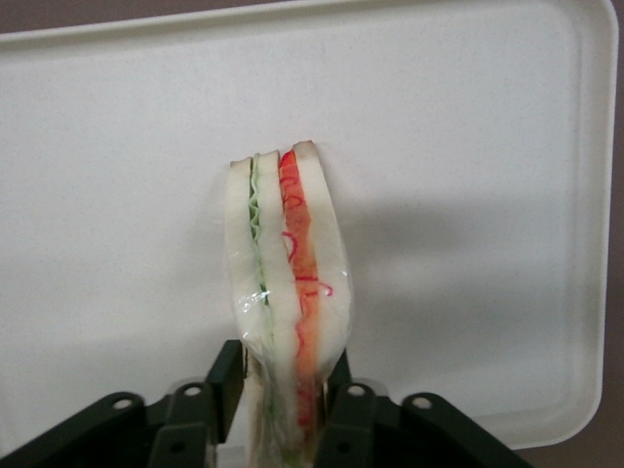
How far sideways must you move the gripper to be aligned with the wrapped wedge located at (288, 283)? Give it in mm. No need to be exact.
Right by 2 mm
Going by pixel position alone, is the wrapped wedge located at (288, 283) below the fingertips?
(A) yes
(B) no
(B)
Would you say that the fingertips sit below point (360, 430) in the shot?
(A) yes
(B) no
(B)
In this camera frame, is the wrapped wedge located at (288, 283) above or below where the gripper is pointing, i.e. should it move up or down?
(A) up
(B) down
(A)
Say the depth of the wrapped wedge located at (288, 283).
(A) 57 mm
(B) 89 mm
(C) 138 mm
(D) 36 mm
(C)
